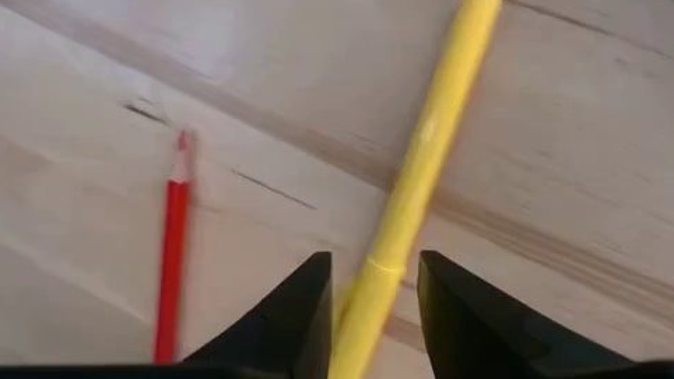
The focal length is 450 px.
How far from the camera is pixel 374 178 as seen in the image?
13.4 cm

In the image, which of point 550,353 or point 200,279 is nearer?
point 550,353

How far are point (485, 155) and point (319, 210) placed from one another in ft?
0.169

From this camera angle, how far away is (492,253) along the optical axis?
13.1 centimetres

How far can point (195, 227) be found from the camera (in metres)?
0.153

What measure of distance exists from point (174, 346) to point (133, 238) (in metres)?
0.043

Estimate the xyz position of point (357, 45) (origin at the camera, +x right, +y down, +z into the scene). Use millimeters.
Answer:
(6, -40, 125)

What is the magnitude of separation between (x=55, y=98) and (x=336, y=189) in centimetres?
10.2

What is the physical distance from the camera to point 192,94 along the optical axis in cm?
14.1

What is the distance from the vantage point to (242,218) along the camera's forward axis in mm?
148

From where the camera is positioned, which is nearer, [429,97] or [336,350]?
[429,97]

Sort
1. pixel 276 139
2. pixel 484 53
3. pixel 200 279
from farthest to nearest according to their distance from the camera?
1. pixel 200 279
2. pixel 276 139
3. pixel 484 53

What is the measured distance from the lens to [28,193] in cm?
16.7

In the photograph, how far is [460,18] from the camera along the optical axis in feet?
0.373

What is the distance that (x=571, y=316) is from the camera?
13.1 cm

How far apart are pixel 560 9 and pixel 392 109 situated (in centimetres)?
4.8

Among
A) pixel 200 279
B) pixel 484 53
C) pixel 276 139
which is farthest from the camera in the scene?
pixel 200 279

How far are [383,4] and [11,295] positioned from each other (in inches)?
7.26

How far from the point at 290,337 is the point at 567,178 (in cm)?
9.2

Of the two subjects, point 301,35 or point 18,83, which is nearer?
point 301,35

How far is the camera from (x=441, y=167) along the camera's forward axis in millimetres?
128

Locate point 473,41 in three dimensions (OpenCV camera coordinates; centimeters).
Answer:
(3.4, -3.7, 11.3)

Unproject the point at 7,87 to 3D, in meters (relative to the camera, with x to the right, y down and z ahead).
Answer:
(-0.116, -0.036, 0.157)
